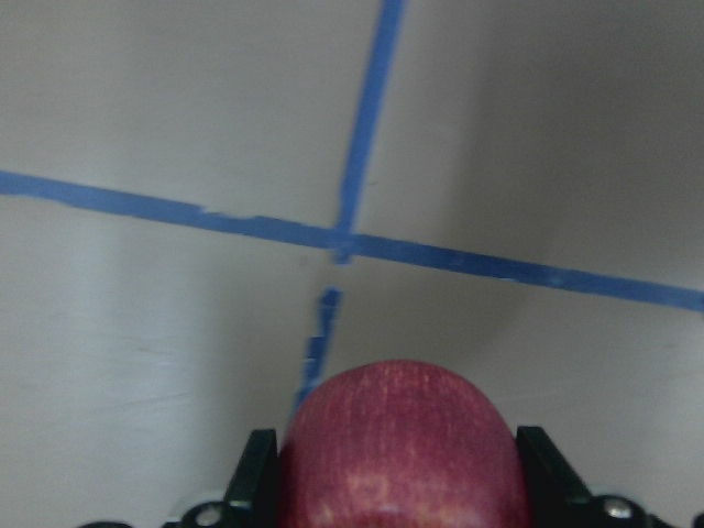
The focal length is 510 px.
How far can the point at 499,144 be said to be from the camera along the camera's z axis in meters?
0.230

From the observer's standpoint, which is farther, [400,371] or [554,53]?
[554,53]

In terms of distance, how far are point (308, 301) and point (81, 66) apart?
13.8cm

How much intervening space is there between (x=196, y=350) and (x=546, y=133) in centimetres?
18.9

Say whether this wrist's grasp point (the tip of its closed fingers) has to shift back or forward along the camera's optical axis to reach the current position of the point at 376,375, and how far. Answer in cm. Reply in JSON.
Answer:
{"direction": "back", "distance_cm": 2.1}

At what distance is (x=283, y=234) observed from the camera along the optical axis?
0.230m

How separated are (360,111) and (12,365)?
0.639 feet

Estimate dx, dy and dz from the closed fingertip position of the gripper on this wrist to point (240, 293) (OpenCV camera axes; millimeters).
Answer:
(-65, -45, 74)

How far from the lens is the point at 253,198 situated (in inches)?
8.91

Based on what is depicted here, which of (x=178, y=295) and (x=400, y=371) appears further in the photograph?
(x=178, y=295)

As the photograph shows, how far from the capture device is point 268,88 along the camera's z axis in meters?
0.218

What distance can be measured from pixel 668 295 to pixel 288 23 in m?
0.219

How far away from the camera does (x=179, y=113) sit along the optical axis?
218mm

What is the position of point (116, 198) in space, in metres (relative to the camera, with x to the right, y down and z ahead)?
(-0.104, -0.029, 0.221)

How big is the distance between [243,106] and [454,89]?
9.2 centimetres

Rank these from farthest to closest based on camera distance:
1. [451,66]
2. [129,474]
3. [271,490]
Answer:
[129,474] > [451,66] > [271,490]

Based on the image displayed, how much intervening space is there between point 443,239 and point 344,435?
0.423 feet

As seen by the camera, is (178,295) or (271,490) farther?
(178,295)

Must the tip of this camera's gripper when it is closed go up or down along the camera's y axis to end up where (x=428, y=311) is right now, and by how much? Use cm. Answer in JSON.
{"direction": "up", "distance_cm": 3.6}

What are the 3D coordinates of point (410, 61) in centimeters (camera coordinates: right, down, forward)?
(2.4, -8.9, 22.1)

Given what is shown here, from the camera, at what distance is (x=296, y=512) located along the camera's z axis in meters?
0.126

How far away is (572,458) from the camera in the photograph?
26.2cm

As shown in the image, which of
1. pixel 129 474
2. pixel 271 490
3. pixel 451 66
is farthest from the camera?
pixel 129 474

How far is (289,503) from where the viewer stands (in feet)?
0.425

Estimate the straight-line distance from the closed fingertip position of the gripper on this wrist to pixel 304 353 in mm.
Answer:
90

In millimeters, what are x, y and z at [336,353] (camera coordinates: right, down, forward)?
(-9, 42, 242)

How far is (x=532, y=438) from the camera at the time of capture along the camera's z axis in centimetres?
14.2
